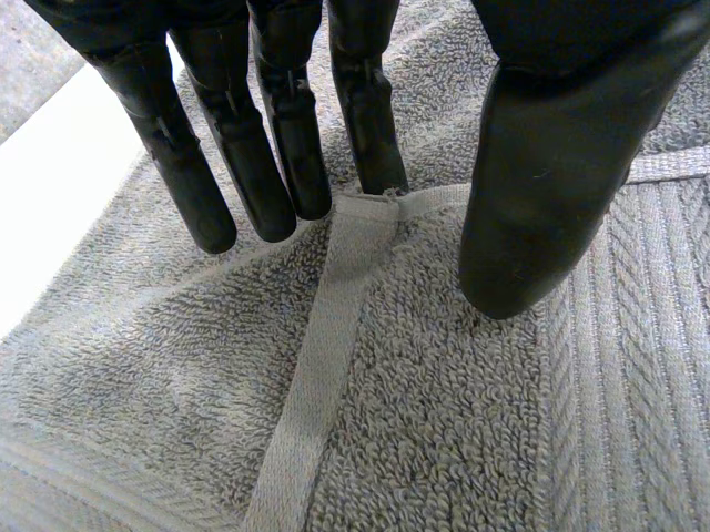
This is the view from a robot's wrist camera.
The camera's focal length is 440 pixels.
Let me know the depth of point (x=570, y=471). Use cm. 7.5 cm
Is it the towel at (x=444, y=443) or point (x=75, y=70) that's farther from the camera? Point (x=75, y=70)
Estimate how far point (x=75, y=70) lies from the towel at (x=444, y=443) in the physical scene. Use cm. 62.1 cm
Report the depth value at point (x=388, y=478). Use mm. 88 mm
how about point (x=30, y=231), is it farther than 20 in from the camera No
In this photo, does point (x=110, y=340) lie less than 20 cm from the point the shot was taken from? Yes
